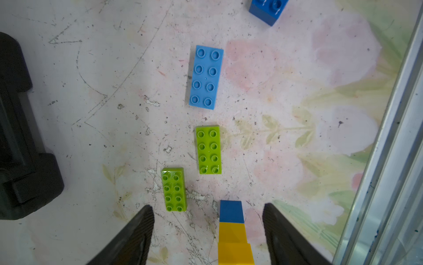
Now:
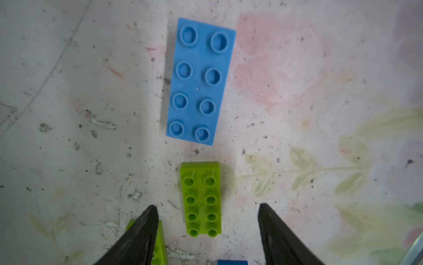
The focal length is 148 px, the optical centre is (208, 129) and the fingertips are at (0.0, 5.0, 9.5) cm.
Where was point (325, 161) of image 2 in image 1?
[285, 123]
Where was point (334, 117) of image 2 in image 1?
[286, 95]
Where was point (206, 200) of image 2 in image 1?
[211, 148]
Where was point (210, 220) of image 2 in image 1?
[214, 161]
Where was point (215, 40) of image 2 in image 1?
[213, 54]
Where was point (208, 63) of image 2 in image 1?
[210, 65]
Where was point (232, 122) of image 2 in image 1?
[226, 99]
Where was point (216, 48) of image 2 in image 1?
[214, 58]
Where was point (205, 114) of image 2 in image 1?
[209, 91]
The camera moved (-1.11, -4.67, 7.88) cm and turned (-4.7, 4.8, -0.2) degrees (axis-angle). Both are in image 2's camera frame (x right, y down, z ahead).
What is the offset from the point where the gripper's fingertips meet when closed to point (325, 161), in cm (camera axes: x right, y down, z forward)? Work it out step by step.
In image 1: (285, 123)
Lens distortion: small
With the camera's turn undone = (285, 123) rotated by (4.7, -4.8, 0.2) degrees = (270, 111)
Parallax in x = 270 − 325 = -55 px
Pixels from centre = 270 − 208 = 62 px
Depth = (focal length × move right − pixels from centre × move ahead) ÷ parallax = (148 × (-1.11) − 62 × 7.88) ÷ (-55) = (-164.28 − 488.56) ÷ (-55) = -652.84 ÷ (-55) = 11.9 cm
Right of the camera ≈ 9.4 cm
Down from the camera ≈ 2.4 cm
From the fingertips = (right, down, depth) − fingertips = (9.4, 2.4, 11.9) − (0.0, 5.0, 9.5) = (9.4, -2.6, 2.4) cm
Between the fingers? no
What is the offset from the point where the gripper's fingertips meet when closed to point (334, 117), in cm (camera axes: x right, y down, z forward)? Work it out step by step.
In image 1: (286, 95)
Lens distortion: small
With the camera's turn undone = (286, 95) rotated by (4.7, -4.8, 0.2) degrees = (272, 84)
Parallax in x = 272 − 334 = -62 px
Pixels from centre = 272 − 208 = 64 px
Depth = (focal length × move right − pixels from centre × move ahead) ÷ parallax = (148 × (-1.11) − 64 × 7.88) ÷ (-62) = (-164.28 − 504.32) ÷ (-62) = -668.6 ÷ (-62) = 10.8 cm
Right of the camera = (x − centre x) × depth ÷ focal length = (334 − 208) × 10.8 ÷ 148 = 9.2 cm
Down from the camera = (y − centre y) × depth ÷ focal length = (117 − 129) × 10.8 ÷ 148 = -0.9 cm
From the fingertips = (right, down, depth) − fingertips = (9.2, -0.9, 10.8) − (0.0, 5.0, 9.5) = (9.2, -5.9, 1.3) cm
Between the fingers? no
